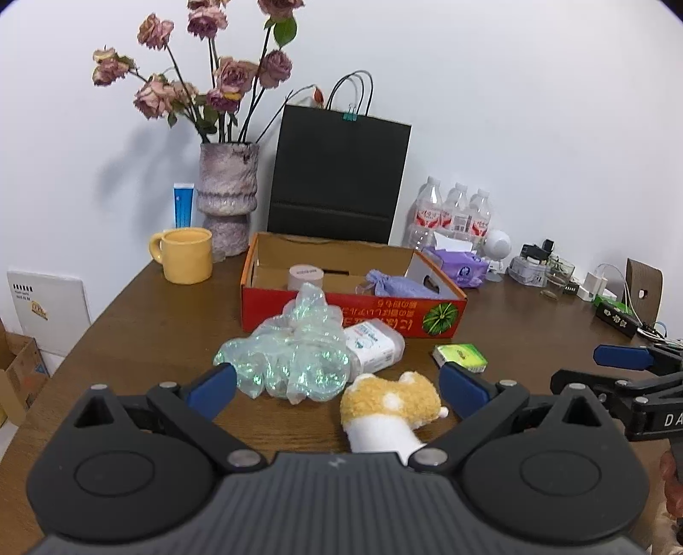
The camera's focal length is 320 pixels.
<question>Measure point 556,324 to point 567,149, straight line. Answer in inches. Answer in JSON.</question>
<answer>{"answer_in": 21.8}</answer>
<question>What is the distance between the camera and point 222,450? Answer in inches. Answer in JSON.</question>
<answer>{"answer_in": 2.4}</answer>
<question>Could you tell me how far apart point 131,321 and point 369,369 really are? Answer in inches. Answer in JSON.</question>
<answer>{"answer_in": 13.4}</answer>
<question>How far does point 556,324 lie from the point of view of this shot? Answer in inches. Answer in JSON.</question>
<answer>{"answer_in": 23.4}</answer>
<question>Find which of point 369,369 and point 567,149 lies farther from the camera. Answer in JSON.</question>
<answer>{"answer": "point 567,149"}</answer>
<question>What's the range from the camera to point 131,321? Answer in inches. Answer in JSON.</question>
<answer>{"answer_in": 15.3}</answer>
